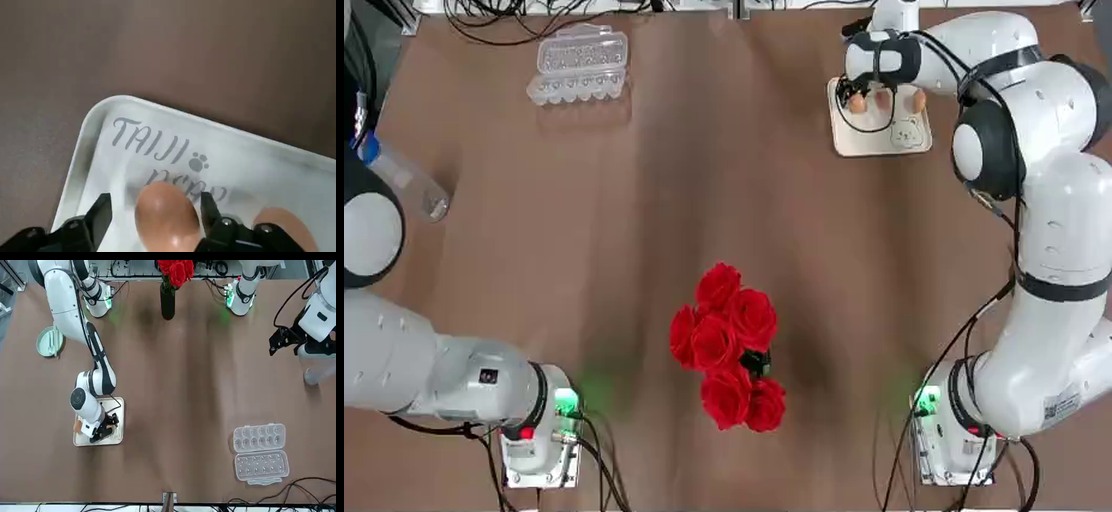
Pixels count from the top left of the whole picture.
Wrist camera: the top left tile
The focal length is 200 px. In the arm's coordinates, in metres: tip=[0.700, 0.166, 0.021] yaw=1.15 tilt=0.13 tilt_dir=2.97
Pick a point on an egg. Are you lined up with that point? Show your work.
Egg: pixel (166, 213)
Going straight down, the gripper lands at: (157, 198)
Offset right in the picture ≈ 0.008 m
Offset up in the picture ≈ -0.002 m
Picture right, in the arm's axes = (cos(yaw), sin(yaw)) = (cos(1.15), sin(1.15)) = (0.408, 0.913)
Picture up, in the arm's axes = (-sin(yaw), cos(yaw)) = (-0.913, 0.408)
Move = offset right × picture right + offset up × picture up = 0.008 × (0.408, 0.913) + (-0.002) × (-0.913, 0.408) = (0.005, 0.006) m
Goal = tip + move = (0.700, 0.166) + (0.005, 0.006) = (0.705, 0.172) m
Distance to move = √(0.005² + 0.006²) = 0.008 m
Lined up (within 0.02 m)? 0.008 < 0.02, so yes
